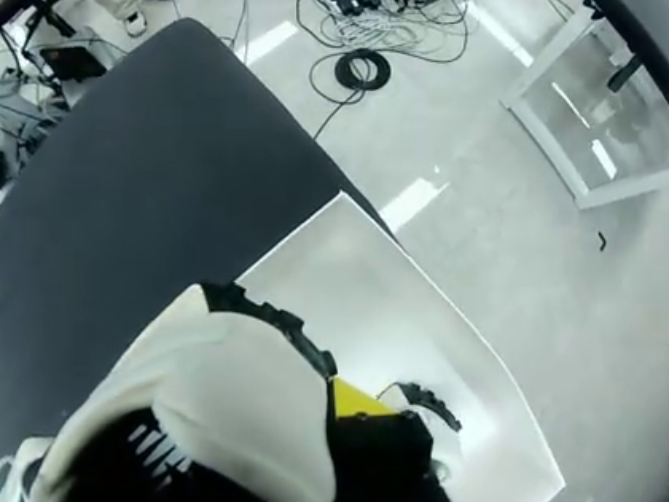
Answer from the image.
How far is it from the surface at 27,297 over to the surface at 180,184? I'd say 12.2 inches.
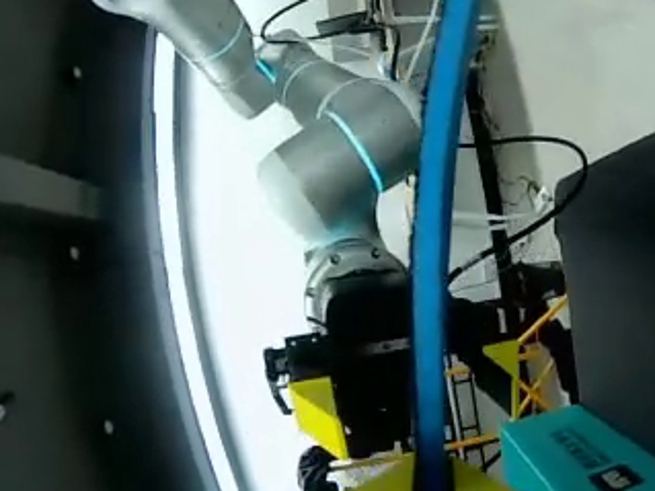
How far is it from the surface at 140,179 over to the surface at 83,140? I'd say 30.9 inches.
